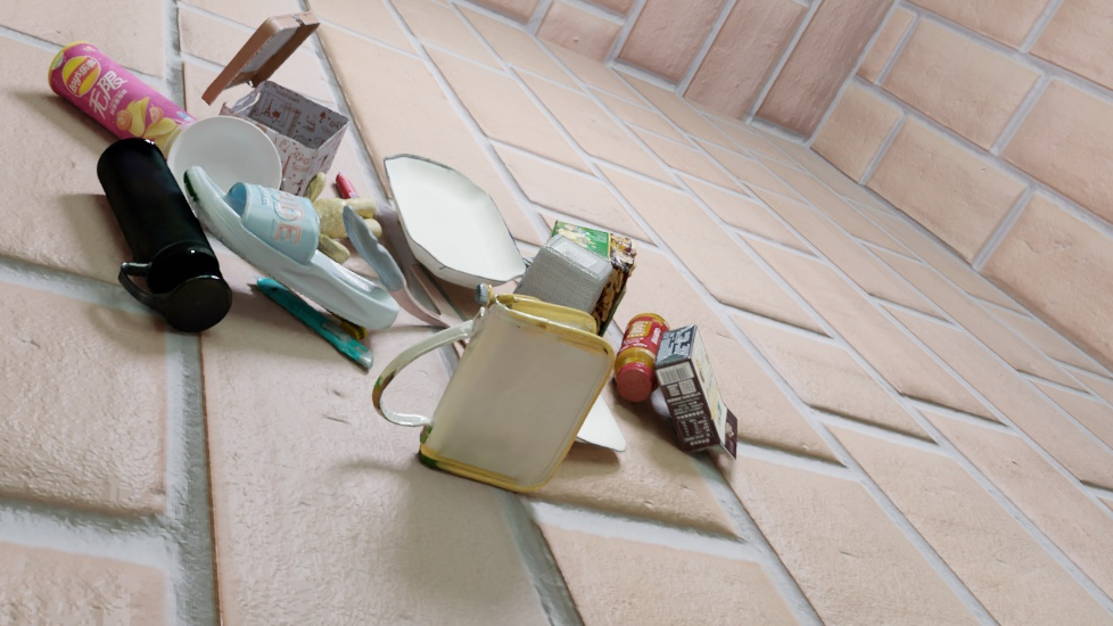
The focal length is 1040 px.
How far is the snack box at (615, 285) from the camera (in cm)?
128.1
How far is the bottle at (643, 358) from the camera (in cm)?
121.6
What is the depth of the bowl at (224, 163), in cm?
111.9
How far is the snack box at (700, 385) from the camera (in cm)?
114.9
